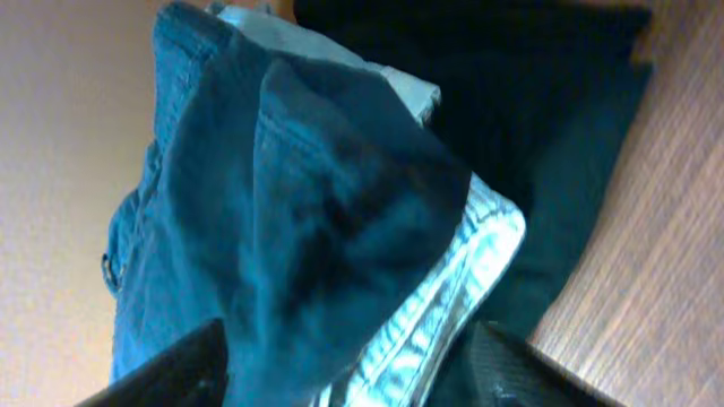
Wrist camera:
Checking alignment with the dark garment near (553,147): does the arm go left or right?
Looks like right.
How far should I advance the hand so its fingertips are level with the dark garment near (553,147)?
Around 92 mm forward.
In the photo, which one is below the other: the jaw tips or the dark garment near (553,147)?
The jaw tips appear below the dark garment near (553,147) in the photo.
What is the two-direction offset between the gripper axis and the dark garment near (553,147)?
You'd move 89 mm right and 25 mm up.
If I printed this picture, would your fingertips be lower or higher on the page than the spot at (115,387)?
In the picture, the fingertips appear higher than the spot at (115,387).
